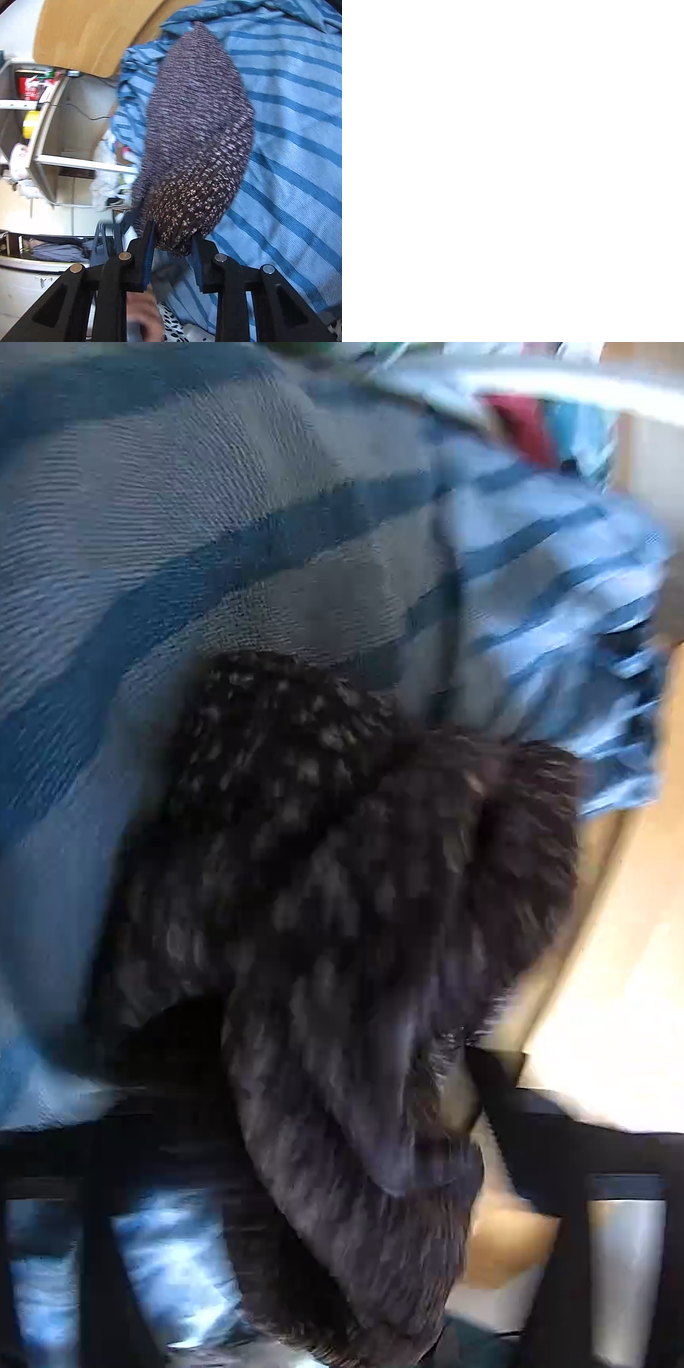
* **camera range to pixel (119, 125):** 39.2 centimetres.
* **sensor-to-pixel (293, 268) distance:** 9.9 centimetres.
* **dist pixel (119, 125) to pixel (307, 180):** 40.3 centimetres.
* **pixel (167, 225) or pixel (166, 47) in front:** Pixel (167, 225).
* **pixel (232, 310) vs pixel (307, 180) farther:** Pixel (307, 180).
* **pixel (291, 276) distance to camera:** 9.8 centimetres.
